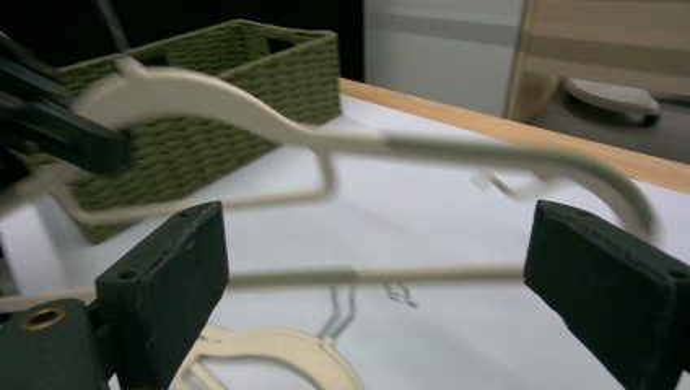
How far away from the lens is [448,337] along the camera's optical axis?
0.833ft

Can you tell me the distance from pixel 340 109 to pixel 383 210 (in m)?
0.24

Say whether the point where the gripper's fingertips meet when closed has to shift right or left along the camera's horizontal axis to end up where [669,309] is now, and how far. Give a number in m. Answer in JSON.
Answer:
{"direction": "right", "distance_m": 0.047}

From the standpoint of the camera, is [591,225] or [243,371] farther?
[243,371]

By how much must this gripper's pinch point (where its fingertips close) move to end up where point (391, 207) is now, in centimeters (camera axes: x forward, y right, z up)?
(25.9, 4.0, -0.7)

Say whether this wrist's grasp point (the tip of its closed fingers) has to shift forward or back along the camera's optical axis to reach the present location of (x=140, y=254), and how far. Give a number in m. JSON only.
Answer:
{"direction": "back", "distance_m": 0.044}

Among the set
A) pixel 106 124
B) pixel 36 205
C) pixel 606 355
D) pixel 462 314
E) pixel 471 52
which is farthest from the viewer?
pixel 471 52

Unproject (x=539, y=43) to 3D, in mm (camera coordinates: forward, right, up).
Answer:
(1293, 718, 559)

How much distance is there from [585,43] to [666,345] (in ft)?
4.83

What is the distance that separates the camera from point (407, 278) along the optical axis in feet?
0.97

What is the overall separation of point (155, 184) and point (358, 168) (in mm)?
231

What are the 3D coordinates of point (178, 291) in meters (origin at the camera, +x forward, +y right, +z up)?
(0.072, -0.034, -0.020)

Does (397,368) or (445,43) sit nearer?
(397,368)

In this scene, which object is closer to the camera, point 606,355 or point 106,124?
point 606,355

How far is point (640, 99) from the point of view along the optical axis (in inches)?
59.73

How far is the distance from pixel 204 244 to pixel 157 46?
0.60m

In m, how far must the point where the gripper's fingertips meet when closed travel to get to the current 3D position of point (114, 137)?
0.13

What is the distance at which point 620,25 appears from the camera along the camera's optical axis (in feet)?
3.65

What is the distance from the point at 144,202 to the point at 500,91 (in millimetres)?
1435

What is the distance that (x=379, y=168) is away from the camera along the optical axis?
431 millimetres

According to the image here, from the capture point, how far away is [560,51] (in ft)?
4.13

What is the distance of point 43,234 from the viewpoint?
0.39 meters

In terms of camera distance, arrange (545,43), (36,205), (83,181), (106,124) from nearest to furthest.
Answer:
1. (106,124)
2. (83,181)
3. (36,205)
4. (545,43)

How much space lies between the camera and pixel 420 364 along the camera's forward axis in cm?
24.0

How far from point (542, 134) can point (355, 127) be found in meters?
0.26

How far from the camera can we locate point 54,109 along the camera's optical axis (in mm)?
162

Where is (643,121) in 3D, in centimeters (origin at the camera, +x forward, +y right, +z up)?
(156.1, 133.1, 32.7)
